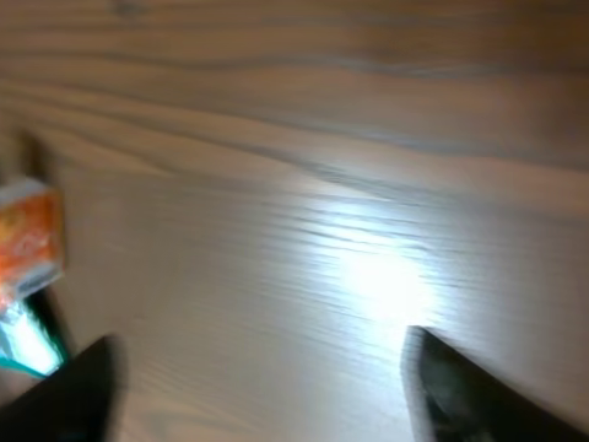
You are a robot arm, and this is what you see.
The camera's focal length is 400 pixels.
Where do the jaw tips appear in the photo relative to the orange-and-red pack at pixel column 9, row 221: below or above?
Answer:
below
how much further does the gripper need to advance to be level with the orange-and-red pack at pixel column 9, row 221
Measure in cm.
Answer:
14.0 cm
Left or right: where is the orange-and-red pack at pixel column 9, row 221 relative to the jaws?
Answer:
left
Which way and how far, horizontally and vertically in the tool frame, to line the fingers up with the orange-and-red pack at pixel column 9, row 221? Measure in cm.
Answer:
left: 14.8 cm, then down: 2.8 cm
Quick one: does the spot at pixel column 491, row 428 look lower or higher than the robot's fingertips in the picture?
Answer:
lower
